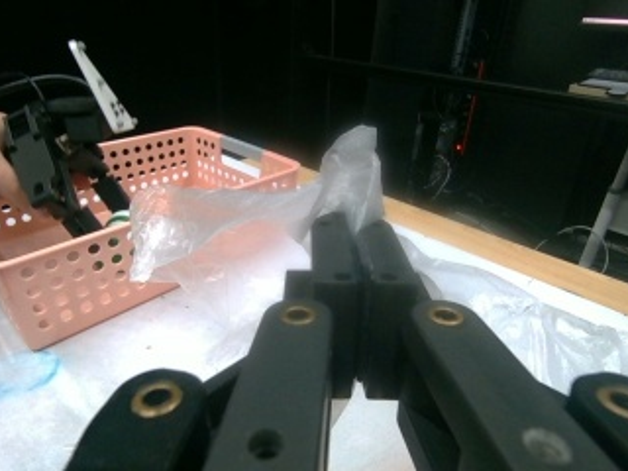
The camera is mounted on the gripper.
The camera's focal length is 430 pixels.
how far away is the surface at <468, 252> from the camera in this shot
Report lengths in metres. 0.483 metres
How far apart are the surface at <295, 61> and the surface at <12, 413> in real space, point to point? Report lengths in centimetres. 134.6 centimetres
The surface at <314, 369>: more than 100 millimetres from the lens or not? nope
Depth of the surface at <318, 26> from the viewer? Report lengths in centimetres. 143.1 centimetres
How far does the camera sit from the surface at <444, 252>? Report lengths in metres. 0.462 metres
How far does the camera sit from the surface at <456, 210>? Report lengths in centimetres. 189.5 centimetres
